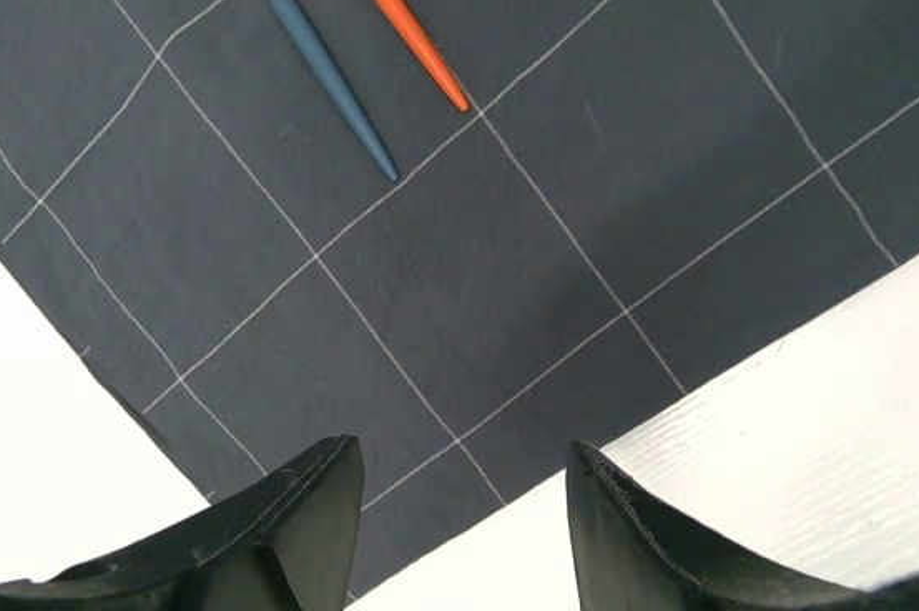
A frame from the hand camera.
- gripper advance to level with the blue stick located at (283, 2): 18 centimetres
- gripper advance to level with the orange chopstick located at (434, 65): 16 centimetres
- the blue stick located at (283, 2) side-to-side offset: 7 centimetres to the left
